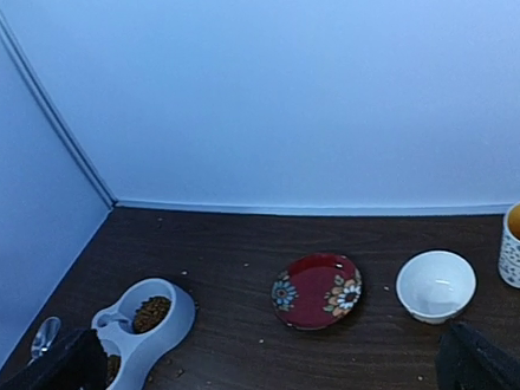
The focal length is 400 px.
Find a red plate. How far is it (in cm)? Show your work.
Position in the image: (318, 291)
Opposite edges: (275, 311), (358, 270)
Size in the image = √((358 - 275)² + (311 - 270)²) = 93 px
Real size ≈ 15.6 cm
Distance = focal length × real size / size in the image = 400 × 15.6 / 93 = 67.1 cm
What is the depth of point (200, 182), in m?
0.93
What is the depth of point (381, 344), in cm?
53.7
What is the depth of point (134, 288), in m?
0.73
